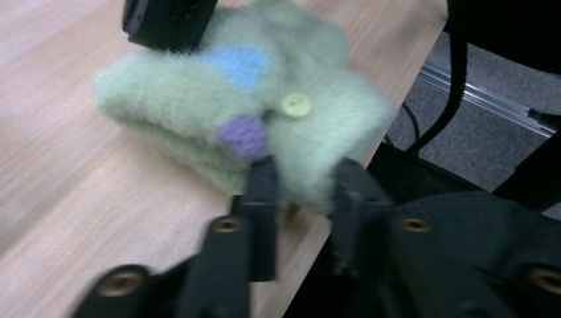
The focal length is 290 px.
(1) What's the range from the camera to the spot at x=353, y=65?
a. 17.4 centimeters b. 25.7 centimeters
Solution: a.
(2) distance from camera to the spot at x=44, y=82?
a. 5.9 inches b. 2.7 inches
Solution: a.
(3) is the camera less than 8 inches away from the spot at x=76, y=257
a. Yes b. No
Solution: a.
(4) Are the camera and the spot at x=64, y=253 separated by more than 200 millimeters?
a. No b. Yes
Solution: a.
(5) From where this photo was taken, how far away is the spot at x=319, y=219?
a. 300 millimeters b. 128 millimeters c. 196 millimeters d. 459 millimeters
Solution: b.
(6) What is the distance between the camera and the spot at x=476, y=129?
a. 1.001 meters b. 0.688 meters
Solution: a.
